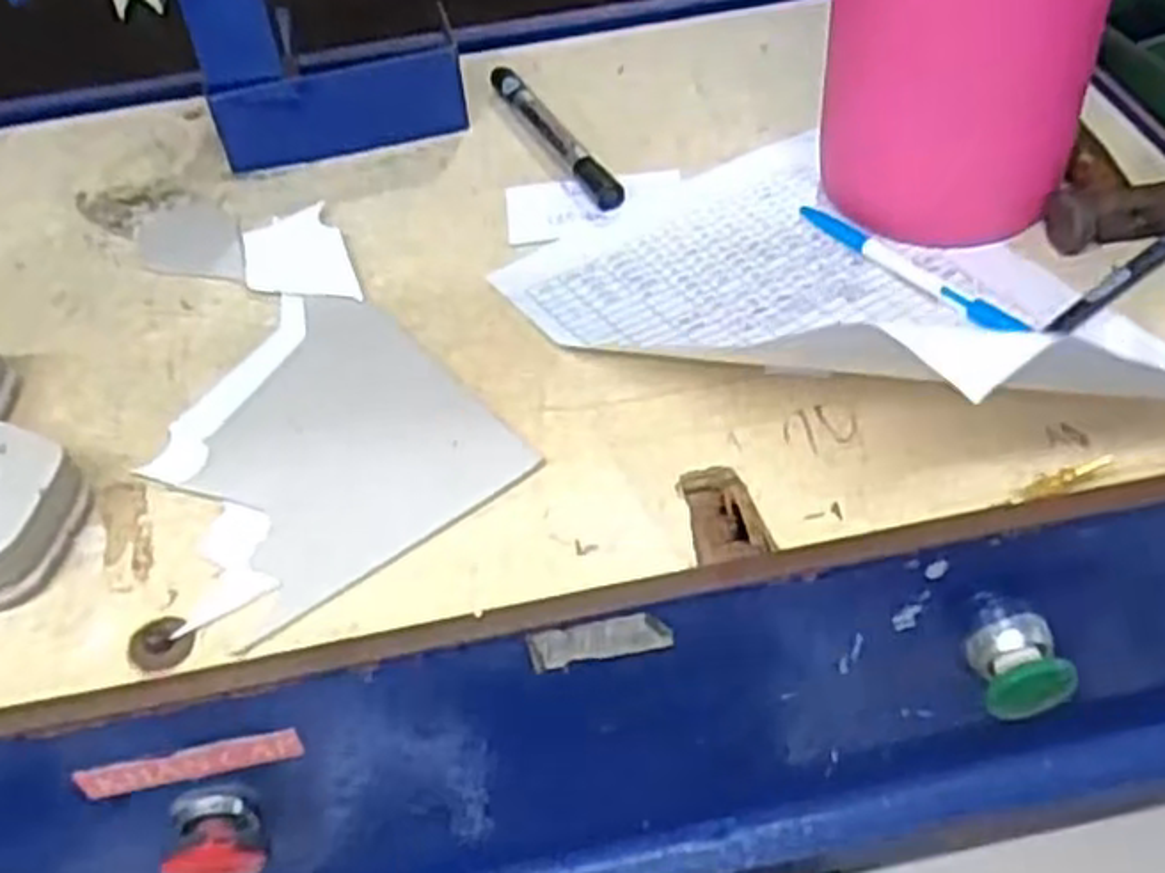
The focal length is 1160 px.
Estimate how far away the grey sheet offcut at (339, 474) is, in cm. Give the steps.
Edges: (239, 650), (538, 464)
Physical span parallel to the image plane ≈ 14.9 cm
Apparent span = √((538 − 239)² + (650 − 464)²) = 352 px
Distance = focal length × physical span ÷ apparent span = 1160 × 14.9 ÷ 352 = 49.1 cm
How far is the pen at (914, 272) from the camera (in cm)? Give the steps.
Edges: (799, 210), (1017, 332)
Physical span parallel to the image plane ≈ 11.7 cm
Apparent span = √((1017 − 799)² + (332 − 210)²) = 250 px
Distance = focal length × physical span ÷ apparent span = 1160 × 11.7 ÷ 250 = 54.3 cm
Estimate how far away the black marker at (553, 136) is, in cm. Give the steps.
Edges: (495, 67), (619, 207)
Physical span parallel to the image plane ≈ 10.2 cm
Apparent span = √((619 − 495)² + (207 − 67)²) = 187 px
Distance = focal length × physical span ÷ apparent span = 1160 × 10.2 ÷ 187 = 63.3 cm
